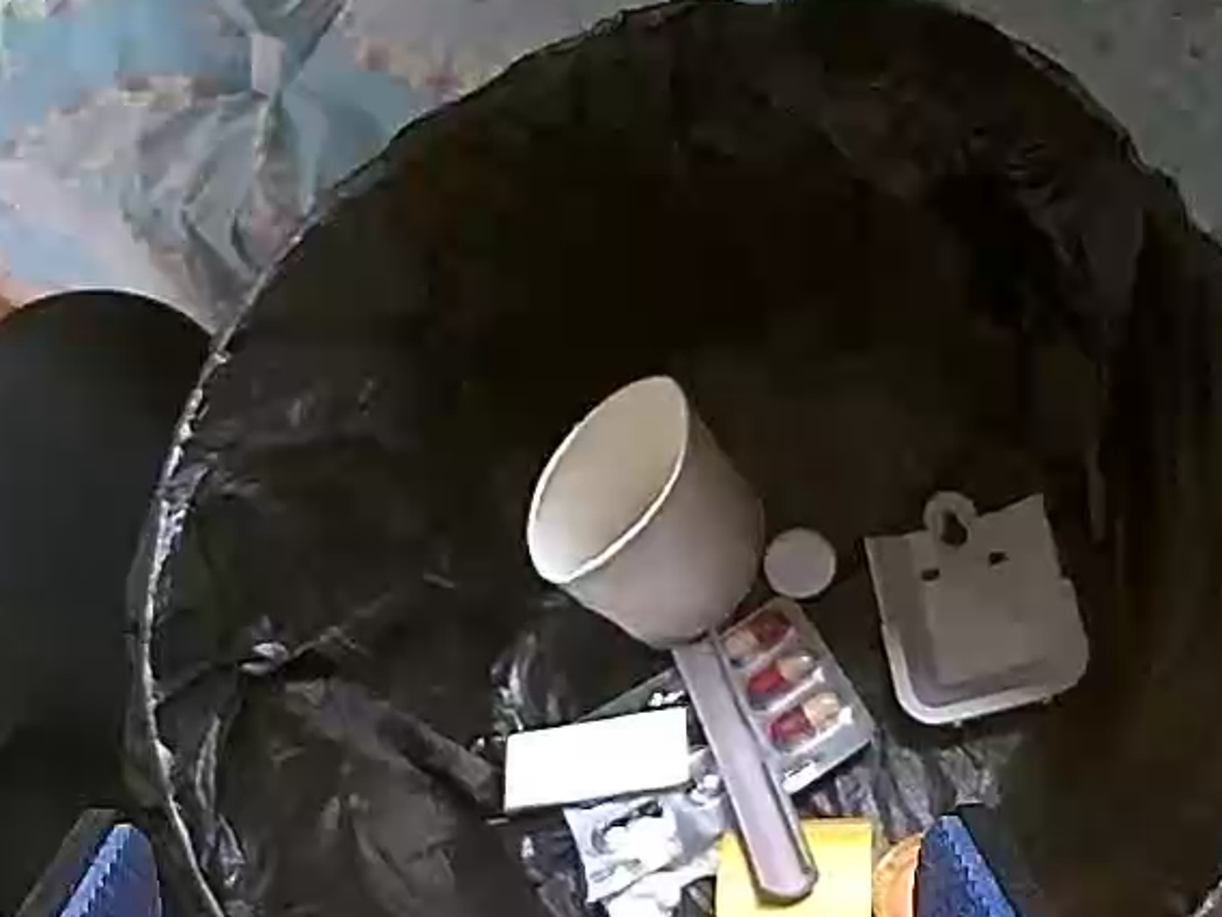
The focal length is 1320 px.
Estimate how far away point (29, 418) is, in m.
0.43
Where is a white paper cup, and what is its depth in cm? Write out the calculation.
Pixel: (640, 519)
Opposite edges: (574, 600), (722, 452)
Apparent span = √((722 - 574)² + (600 - 452)²) = 209 px
Actual span ≈ 5.2 cm
Distance = focal length × actual span / apparent span = 1320 × 5.2 / 209 = 32.8 cm
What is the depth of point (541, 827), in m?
0.40
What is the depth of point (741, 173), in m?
0.31
